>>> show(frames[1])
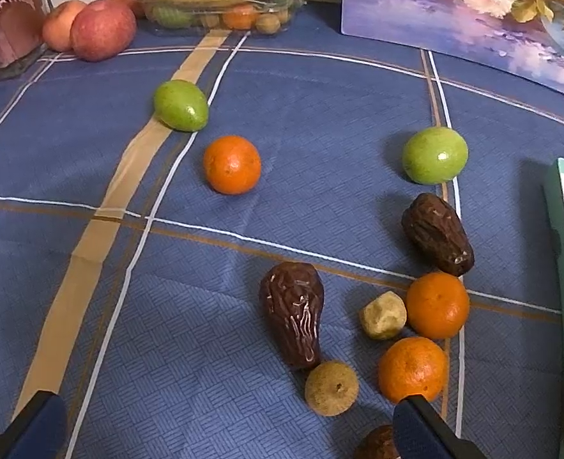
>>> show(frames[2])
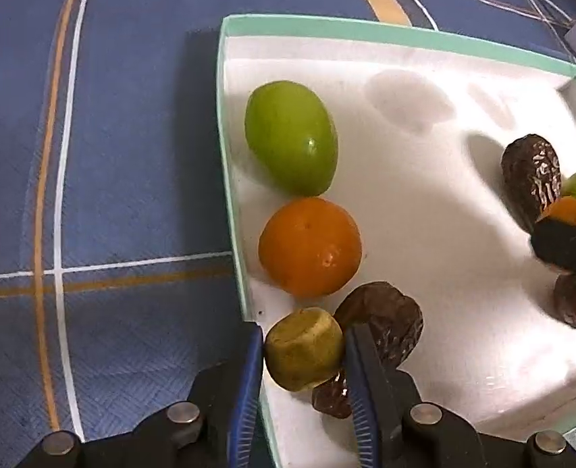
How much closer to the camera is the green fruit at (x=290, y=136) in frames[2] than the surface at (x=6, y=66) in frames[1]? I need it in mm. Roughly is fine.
220 mm.
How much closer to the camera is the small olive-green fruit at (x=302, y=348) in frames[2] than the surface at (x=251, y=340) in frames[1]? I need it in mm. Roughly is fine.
90 mm.
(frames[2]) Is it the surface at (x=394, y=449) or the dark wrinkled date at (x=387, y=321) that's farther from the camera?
The dark wrinkled date at (x=387, y=321).
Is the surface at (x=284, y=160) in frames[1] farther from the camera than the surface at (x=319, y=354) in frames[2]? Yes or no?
Yes.
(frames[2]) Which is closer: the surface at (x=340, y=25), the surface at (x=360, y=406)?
The surface at (x=360, y=406).
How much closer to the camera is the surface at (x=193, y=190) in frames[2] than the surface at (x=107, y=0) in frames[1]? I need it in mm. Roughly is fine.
182 mm.
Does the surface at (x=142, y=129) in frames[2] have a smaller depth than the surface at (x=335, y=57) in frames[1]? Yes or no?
Yes.
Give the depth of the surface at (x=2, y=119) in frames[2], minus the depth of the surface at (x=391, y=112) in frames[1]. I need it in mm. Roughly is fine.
-138 mm.
